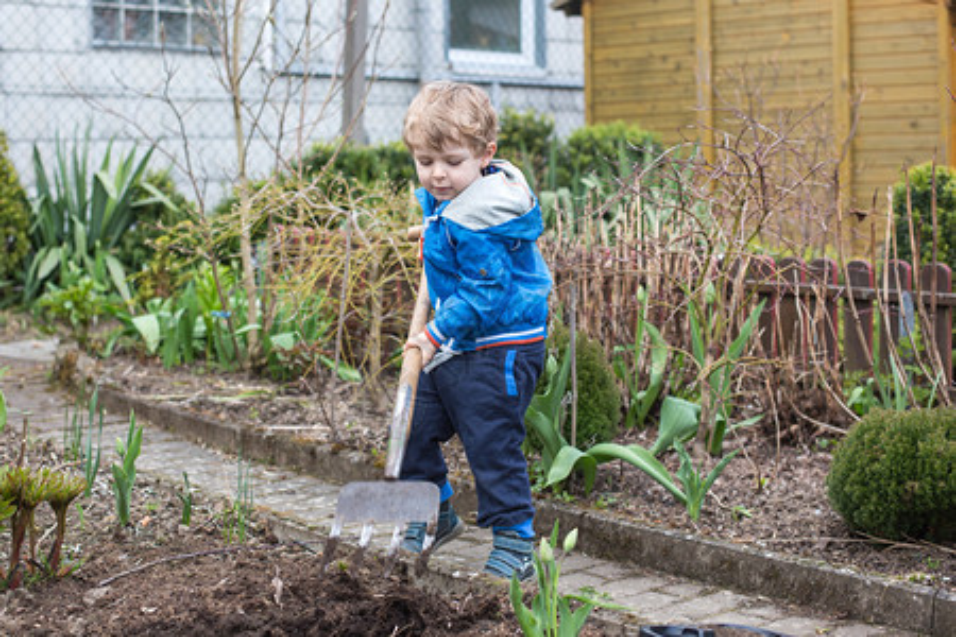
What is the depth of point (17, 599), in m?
3.02
